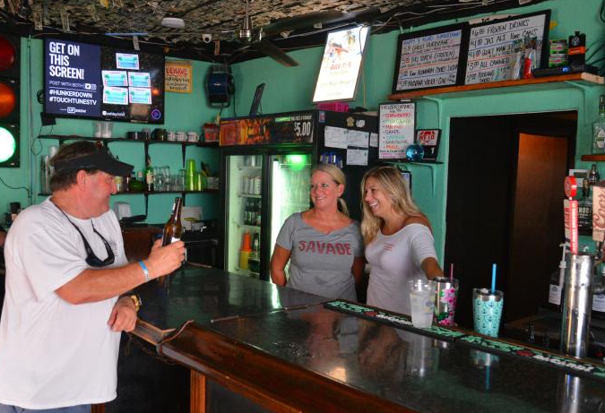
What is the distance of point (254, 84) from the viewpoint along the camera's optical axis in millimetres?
6631

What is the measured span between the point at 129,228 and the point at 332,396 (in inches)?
181

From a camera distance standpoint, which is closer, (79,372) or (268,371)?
(268,371)

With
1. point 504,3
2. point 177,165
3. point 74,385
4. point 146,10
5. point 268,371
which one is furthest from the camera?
point 177,165

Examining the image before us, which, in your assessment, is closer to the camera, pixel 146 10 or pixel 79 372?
pixel 79 372

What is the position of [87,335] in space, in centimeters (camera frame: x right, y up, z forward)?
(-78, -47, 213)

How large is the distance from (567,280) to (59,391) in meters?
1.71

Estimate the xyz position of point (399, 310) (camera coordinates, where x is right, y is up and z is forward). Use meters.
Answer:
(0.49, -0.52, 2.99)

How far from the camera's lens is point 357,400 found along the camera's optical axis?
4.83ft

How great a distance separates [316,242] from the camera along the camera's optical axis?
334 cm

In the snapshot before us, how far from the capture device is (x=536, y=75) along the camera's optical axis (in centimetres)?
376

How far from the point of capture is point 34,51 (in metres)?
5.75

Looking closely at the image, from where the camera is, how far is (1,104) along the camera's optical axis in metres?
5.53

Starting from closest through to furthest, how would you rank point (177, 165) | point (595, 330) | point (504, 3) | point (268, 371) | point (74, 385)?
point (268, 371) → point (74, 385) → point (595, 330) → point (504, 3) → point (177, 165)

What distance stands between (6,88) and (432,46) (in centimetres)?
394

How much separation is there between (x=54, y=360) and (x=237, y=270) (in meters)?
4.01

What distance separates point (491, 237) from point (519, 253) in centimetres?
58

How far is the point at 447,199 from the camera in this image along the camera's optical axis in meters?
4.69

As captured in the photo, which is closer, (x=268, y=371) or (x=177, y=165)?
(x=268, y=371)

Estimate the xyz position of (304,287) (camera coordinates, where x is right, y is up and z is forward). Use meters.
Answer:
(0.01, -0.45, 3.31)

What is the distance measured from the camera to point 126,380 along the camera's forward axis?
2.86 meters

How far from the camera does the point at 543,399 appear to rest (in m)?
1.47

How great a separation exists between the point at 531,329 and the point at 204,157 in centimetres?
458
